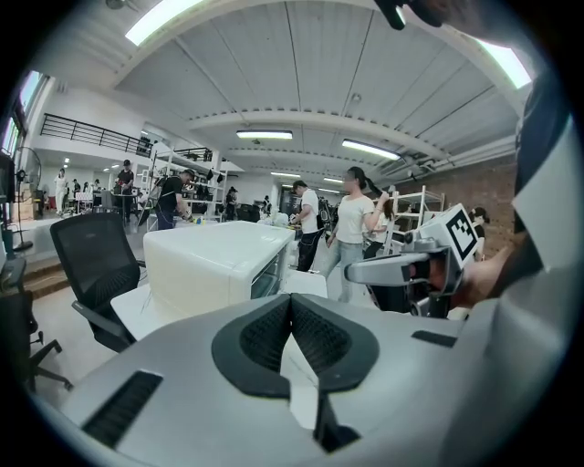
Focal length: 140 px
What's the camera's distance to point (301,101)? I need it in meters.
1.74
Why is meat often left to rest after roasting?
So it keeps more of its juices
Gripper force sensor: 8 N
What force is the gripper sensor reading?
8 N
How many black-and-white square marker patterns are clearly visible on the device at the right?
One
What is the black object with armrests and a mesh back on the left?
It is an office chair.
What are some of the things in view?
People, an office chair, a white boxy appliance, ceiling lights, a railing, a brick wall and a gripper
Estimate depth: point (339,143). I need it in meters.
2.93
